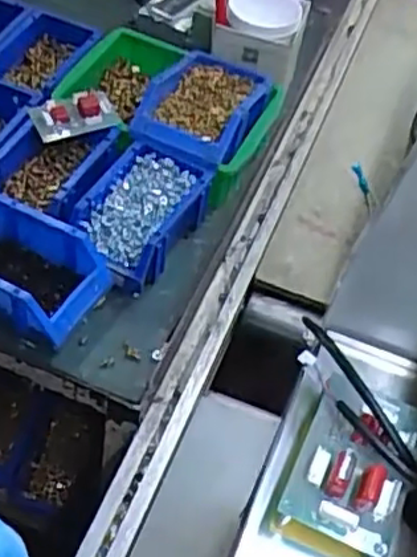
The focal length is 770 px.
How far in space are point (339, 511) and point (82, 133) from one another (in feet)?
1.92

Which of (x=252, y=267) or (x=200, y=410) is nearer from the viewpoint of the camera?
(x=200, y=410)

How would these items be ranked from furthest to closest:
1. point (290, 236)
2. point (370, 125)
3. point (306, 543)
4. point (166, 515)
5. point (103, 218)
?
point (370, 125) → point (290, 236) → point (103, 218) → point (166, 515) → point (306, 543)

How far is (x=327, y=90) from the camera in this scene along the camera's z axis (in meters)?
1.11

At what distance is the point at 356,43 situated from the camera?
1.18 m

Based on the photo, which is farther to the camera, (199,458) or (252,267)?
(252,267)

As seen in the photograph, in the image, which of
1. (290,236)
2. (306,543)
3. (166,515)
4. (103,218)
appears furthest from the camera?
(290,236)

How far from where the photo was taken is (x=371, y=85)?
3.662 feet

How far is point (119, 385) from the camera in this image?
745 mm

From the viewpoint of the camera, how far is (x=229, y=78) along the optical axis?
94.2 cm

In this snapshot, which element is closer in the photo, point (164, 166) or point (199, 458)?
point (199, 458)

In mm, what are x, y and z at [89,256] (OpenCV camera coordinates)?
(-121, -22, 775)

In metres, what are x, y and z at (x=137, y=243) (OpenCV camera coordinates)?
(-0.075, -0.036, 0.805)

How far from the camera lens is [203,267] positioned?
867 mm

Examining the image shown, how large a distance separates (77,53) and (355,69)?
421mm

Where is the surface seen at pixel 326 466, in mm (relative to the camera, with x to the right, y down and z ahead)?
(63, 101, 416)

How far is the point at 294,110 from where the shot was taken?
1.02 meters

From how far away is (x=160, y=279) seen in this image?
83.0cm

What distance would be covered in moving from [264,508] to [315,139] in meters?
0.70

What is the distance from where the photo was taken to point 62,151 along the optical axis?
88.9 cm

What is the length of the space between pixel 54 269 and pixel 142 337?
0.12 m

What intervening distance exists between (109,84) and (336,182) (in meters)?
0.31

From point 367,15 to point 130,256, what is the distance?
2.127 ft
